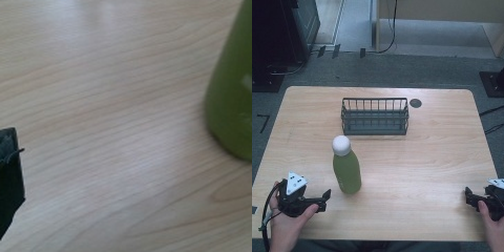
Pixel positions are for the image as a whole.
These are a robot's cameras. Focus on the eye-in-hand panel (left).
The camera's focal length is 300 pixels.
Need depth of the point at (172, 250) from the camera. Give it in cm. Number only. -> 14.8
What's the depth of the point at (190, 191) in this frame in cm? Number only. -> 16.4
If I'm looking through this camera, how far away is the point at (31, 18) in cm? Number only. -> 23.5
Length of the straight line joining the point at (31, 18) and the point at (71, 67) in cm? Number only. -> 6.0
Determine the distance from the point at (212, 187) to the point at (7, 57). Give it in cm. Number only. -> 16.1
